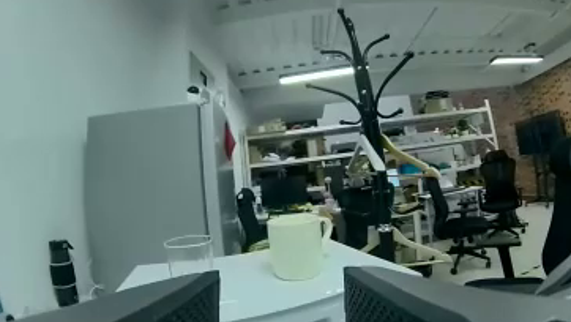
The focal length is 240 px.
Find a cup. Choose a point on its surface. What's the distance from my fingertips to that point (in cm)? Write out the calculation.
Where the fingertips would meet: at (299, 258), depth ≈ 11.0 cm
Cup: at (300, 243), depth ≈ 33.5 cm
Ahead = object depth - fingertip depth = 33.5 - 11.0 = 22.5 cm
Right of the fingertips ≈ 1.8 cm
Down from the fingertips ≈ 8.6 cm
Total distance = √(ahead² + right² + down²) = √(22.5² + 1.8² + 8.6²) = 24.2 cm
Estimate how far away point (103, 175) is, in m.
0.794
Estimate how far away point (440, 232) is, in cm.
234.1
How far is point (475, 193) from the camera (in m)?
2.816
